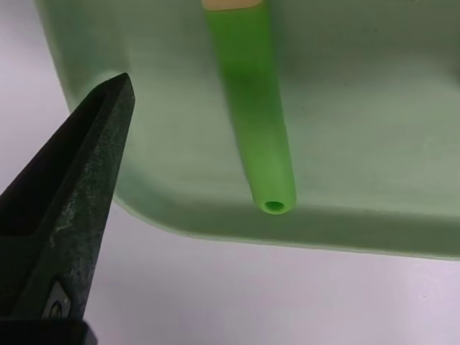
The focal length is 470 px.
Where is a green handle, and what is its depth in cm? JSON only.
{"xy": [240, 27], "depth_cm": 10.8}
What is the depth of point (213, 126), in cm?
14.6
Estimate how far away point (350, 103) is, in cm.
13.6
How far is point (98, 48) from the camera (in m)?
0.131
